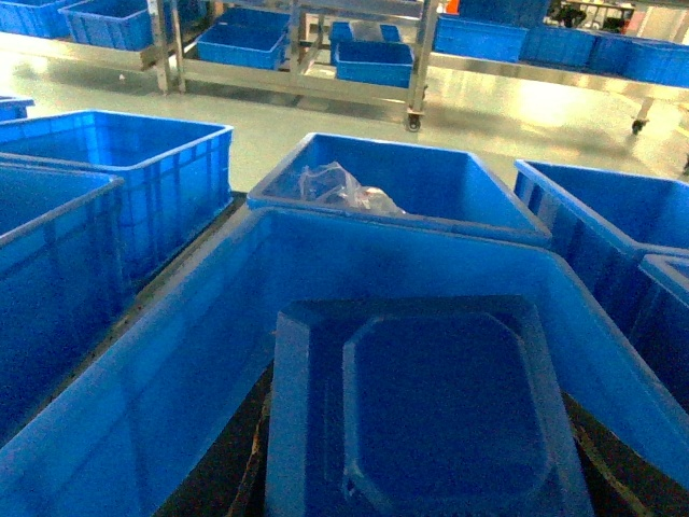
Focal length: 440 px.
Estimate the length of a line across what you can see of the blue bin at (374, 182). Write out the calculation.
Actual span ≈ 34.3 cm
Edge pixels: (274, 169), (520, 201)
Span in pixels = √((520 - 274)² + (201 - 169)²) = 248 px
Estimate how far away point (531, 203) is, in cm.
79.0
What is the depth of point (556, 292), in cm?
40.4
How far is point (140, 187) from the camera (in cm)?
57.0
